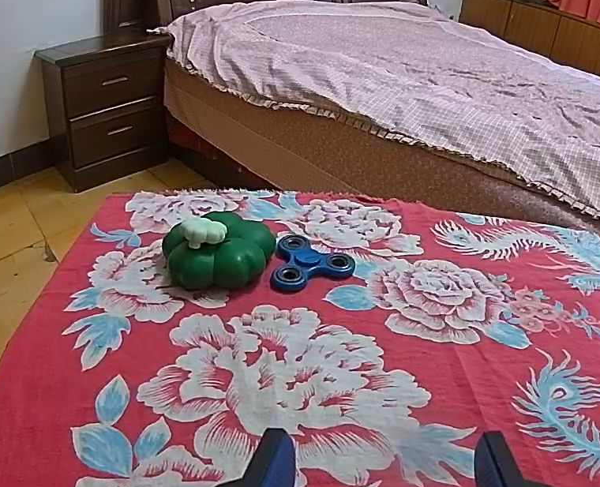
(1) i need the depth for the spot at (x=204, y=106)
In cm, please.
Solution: 155
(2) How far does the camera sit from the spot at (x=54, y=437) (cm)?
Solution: 26
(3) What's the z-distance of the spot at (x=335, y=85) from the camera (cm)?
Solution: 122
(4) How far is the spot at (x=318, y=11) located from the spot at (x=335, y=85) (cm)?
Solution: 97
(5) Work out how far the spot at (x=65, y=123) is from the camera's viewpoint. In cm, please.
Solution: 155
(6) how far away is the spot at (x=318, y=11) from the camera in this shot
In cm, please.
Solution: 197
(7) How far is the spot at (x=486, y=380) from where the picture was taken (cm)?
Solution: 31
